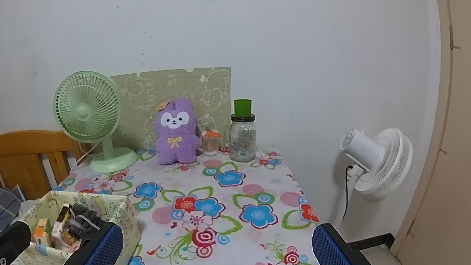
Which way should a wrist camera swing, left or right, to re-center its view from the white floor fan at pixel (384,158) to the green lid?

Left

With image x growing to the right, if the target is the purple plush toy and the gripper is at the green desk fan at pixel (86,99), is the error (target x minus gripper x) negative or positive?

Positive

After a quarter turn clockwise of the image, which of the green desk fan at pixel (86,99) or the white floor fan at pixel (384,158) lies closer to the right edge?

The green desk fan

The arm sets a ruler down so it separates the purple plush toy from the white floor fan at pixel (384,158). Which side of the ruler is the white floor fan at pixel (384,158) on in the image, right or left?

Right

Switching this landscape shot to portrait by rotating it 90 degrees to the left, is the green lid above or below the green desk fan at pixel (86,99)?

Above

